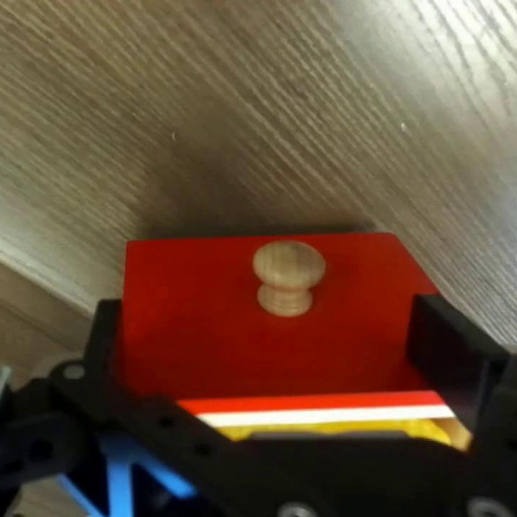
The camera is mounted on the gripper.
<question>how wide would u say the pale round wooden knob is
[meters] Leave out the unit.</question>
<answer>0.020</answer>
